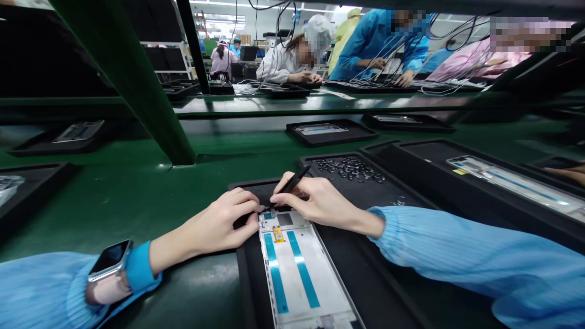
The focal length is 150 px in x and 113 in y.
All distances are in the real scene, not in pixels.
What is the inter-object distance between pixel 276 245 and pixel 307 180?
0.113 m

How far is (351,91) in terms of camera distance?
3.756 ft

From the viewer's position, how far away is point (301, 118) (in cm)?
128.1

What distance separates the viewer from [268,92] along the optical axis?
78.0 centimetres

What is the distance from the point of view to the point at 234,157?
0.328 metres

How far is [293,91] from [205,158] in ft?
2.428

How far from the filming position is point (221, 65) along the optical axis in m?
2.520

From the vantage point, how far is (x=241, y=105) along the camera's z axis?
760 millimetres

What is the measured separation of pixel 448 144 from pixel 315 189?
1.333ft

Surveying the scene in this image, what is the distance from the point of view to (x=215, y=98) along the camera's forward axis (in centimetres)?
70.2

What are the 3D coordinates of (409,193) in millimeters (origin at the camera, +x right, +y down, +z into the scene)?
(203, 69, 322)

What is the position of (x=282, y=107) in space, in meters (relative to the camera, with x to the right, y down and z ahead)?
(-0.080, -0.590, 1.171)

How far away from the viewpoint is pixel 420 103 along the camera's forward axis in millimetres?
1383

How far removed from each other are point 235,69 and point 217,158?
3165 mm

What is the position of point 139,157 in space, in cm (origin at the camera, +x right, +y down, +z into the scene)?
(-35.0, -2.1, 27.2)

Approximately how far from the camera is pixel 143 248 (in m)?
0.128

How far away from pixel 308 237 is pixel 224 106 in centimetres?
88.3
